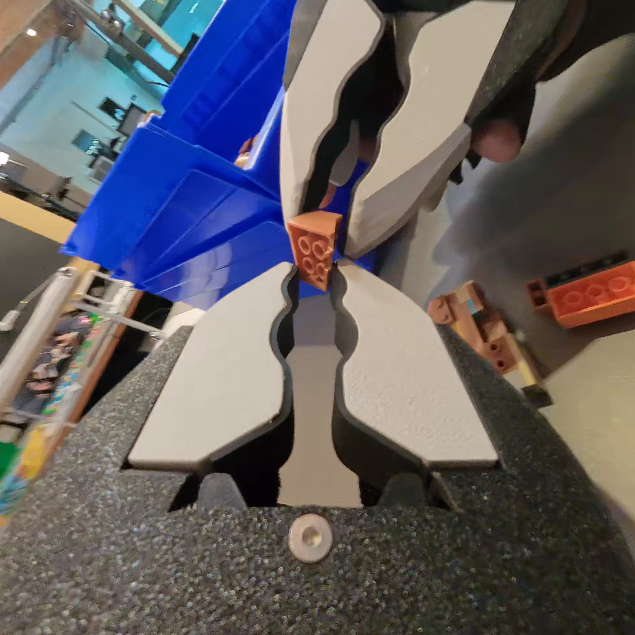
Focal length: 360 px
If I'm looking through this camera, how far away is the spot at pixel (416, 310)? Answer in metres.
0.100m.

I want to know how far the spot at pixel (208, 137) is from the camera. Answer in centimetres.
43.2cm.

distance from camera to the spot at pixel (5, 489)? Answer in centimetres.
132.6cm.

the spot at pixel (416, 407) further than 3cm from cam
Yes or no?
Yes.

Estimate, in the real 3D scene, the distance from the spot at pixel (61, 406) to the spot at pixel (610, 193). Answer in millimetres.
1889mm.

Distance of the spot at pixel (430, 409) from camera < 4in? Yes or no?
Yes.

